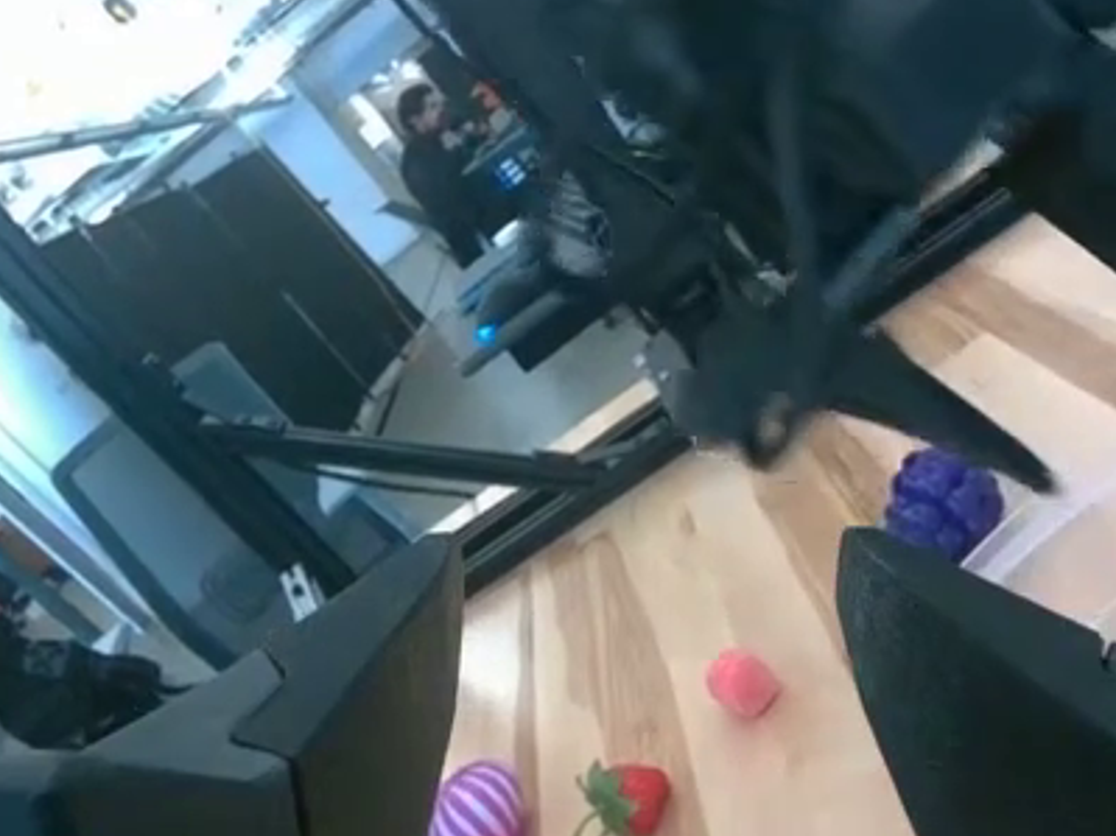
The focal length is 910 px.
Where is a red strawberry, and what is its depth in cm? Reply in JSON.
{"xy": [627, 792], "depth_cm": 41.3}
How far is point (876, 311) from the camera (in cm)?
67.4
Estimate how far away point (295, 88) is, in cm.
453.4
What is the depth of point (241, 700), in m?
0.066
